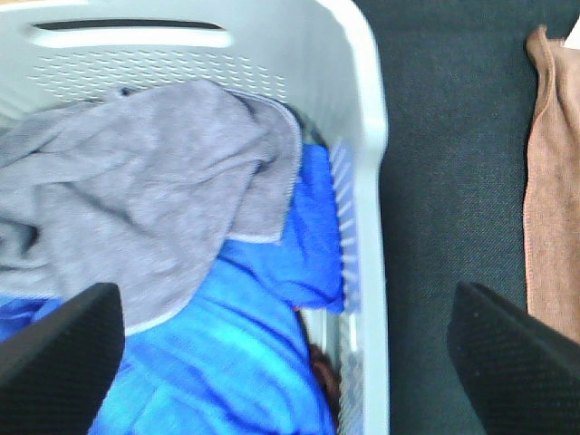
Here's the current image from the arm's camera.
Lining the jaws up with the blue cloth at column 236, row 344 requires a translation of 0.034 metres left and 0.137 metres down.
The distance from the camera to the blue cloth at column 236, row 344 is 0.317 metres.
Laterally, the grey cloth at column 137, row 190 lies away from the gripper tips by 0.112 metres left.
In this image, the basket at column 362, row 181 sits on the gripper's right.
